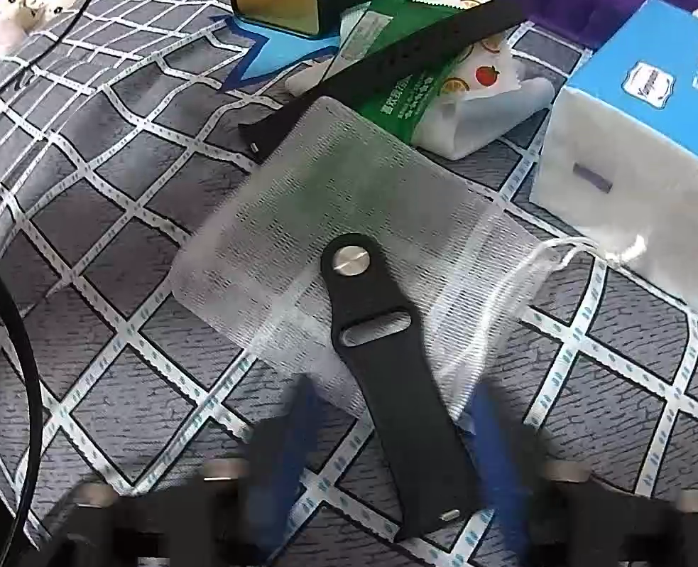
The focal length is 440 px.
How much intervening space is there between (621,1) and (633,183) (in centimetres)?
29.9

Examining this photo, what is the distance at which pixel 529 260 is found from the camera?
140mm

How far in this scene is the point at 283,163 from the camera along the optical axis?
0.540ft

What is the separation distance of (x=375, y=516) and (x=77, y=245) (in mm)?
152

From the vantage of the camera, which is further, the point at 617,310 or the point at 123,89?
the point at 123,89

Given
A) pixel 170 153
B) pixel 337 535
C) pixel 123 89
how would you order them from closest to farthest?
pixel 337 535
pixel 170 153
pixel 123 89

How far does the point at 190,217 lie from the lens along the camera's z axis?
0.162 metres

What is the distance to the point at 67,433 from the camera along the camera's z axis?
0.119 metres

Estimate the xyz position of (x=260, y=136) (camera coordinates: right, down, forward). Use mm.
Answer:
(-37, -59, 167)

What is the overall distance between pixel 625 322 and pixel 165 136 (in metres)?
0.211

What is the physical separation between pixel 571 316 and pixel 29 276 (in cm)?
20.9

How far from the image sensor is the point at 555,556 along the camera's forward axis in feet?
0.191

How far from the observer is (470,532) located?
3.94 inches

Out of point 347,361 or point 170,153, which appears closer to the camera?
point 347,361

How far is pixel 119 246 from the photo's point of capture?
0.158 m

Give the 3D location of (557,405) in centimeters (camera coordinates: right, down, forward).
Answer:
(6.2, 3.7, 11.7)

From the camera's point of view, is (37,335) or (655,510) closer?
(655,510)

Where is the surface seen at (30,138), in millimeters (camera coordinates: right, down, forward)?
(-198, -86, 204)

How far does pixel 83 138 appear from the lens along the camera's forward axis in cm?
18.6

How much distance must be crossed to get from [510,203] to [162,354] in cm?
13.5

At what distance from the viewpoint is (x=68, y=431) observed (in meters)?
0.120

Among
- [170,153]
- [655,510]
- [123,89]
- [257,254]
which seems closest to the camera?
[655,510]

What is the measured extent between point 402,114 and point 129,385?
13.8 centimetres
